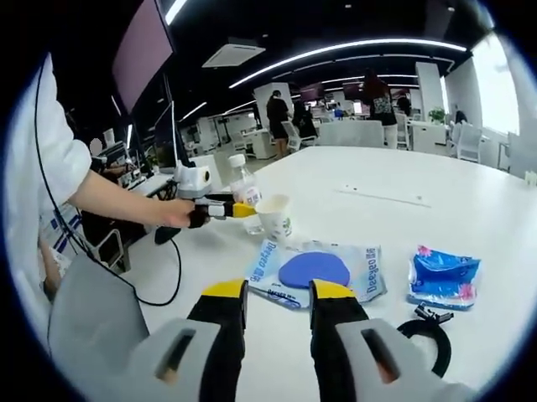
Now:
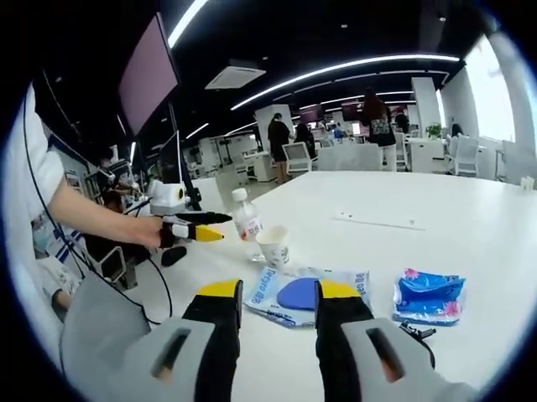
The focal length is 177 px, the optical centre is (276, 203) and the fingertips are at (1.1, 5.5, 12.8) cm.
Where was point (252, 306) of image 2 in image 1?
[250, 285]
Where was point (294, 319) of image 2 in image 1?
[298, 300]
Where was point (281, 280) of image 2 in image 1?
[283, 255]
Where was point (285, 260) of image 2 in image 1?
[287, 232]
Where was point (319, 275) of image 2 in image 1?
[324, 250]
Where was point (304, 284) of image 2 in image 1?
[308, 260]
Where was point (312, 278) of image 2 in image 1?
[317, 252]
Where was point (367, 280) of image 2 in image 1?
[378, 255]
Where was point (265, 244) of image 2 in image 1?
[265, 214]
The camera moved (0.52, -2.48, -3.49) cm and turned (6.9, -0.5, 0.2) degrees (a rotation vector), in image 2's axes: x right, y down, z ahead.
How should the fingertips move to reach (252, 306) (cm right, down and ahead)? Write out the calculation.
Match in image 1: (250, 285)
Lens distortion: too large to triangulate
Depth ≈ 26.9 cm
Right of the camera ≈ -4.3 cm
Down from the camera ≈ 18.0 cm
From the fingertips = (right, down, depth) - fingertips = (-4.3, 18.0, 26.9) - (1.1, 5.5, 12.8) = (-5.4, 12.5, 14.1) cm
Would closing now pinch that exact spot? no
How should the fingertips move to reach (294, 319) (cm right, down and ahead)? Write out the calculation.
Match in image 1: (298, 300)
Lens distortion: too large to triangulate
Depth ≈ 23.7 cm
Right of the camera ≈ 2.8 cm
Down from the camera ≈ 18.4 cm
From the fingertips = (right, down, depth) - fingertips = (2.8, 18.4, 23.7) - (1.1, 5.5, 12.8) = (1.7, 12.9, 10.9) cm
Would closing now pinch that exact spot? no
